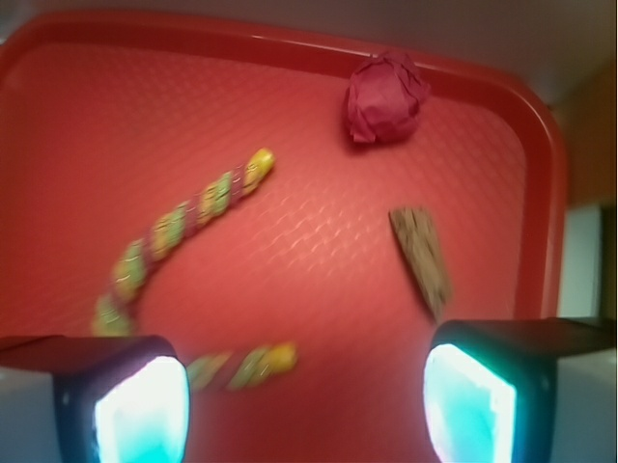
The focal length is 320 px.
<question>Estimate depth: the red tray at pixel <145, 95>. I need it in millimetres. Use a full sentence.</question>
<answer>Seen from the camera, the red tray at pixel <145, 95> lies at a depth of 203 millimetres.</answer>
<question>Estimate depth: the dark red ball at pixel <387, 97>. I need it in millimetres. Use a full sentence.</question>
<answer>Seen from the camera, the dark red ball at pixel <387, 97> lies at a depth of 167 millimetres.</answer>
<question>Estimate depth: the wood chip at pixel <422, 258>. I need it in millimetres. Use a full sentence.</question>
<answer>Seen from the camera, the wood chip at pixel <422, 258> lies at a depth of 176 millimetres.</answer>
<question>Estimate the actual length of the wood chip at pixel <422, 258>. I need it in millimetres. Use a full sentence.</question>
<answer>Judging from the image, the wood chip at pixel <422, 258> is about 61 millimetres long.</answer>
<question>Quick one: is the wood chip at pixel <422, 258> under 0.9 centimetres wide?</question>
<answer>No.</answer>
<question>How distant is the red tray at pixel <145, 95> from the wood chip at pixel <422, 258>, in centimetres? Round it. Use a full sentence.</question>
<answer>The real-world distance between the wood chip at pixel <422, 258> and the red tray at pixel <145, 95> is approximately 20 centimetres.</answer>
